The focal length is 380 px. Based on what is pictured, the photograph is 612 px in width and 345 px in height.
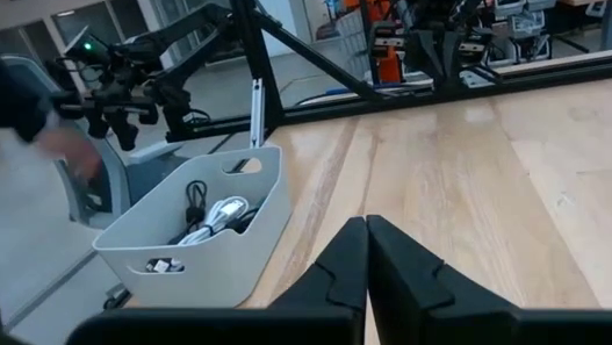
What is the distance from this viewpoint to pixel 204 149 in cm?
89.2

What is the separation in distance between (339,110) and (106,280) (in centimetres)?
179.4

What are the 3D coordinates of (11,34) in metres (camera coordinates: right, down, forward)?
(-3.310, -1.556, 4.328)

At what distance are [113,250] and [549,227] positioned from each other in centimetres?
39.2

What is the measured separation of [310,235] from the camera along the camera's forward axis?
42.4 centimetres

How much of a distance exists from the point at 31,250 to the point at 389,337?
3111 mm

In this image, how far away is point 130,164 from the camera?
1311mm

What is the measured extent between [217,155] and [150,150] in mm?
910

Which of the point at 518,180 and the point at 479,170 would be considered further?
the point at 479,170

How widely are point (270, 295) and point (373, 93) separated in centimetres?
49.9

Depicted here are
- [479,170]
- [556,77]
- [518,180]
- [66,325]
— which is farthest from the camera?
[66,325]

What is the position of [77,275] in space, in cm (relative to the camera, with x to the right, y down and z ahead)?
(-124.9, 56.5, 211.2)

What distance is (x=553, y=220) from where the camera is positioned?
341mm

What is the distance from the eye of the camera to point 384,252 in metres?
0.079

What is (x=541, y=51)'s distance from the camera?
6.616ft

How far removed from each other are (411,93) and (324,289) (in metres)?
0.715

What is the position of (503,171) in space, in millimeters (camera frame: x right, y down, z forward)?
(238, -1, 438)

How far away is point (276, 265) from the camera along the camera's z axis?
391 millimetres

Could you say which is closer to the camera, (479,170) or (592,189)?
(592,189)

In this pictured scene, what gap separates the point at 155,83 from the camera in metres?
0.795

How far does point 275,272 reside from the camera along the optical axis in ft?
1.254

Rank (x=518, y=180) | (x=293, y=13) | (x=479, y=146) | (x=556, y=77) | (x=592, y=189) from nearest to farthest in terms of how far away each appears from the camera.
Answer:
(x=592, y=189) → (x=518, y=180) → (x=479, y=146) → (x=556, y=77) → (x=293, y=13)

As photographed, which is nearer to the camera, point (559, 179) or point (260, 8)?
point (559, 179)
